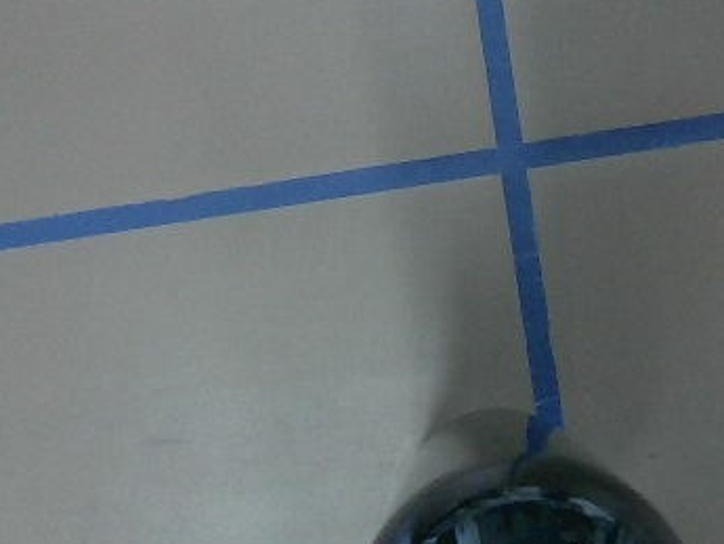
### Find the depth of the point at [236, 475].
37.1 cm

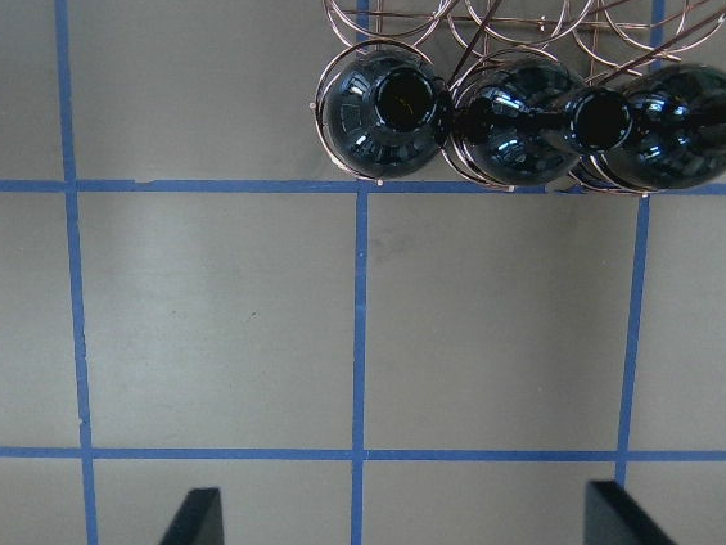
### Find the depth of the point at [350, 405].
52.6 cm

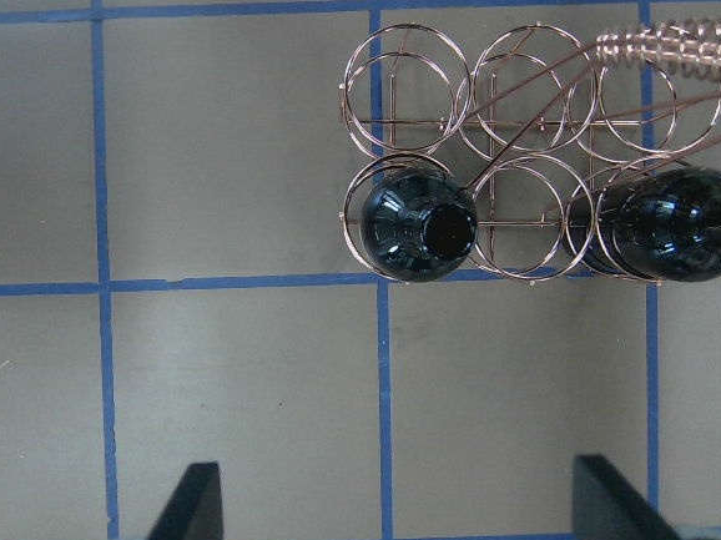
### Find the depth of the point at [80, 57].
49.3 cm

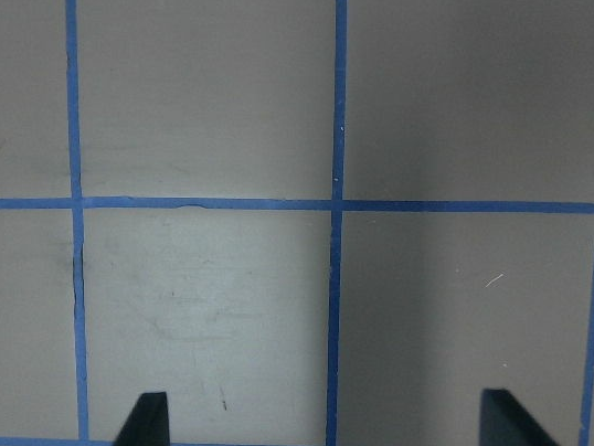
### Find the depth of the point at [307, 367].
48.5 cm

